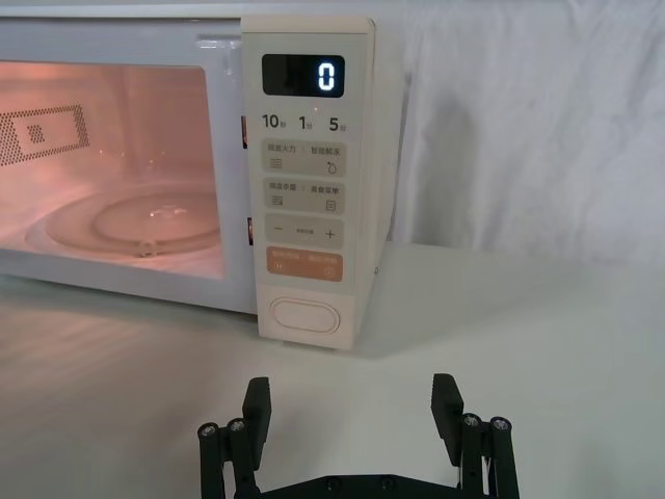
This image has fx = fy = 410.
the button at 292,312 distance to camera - 12.9 inches
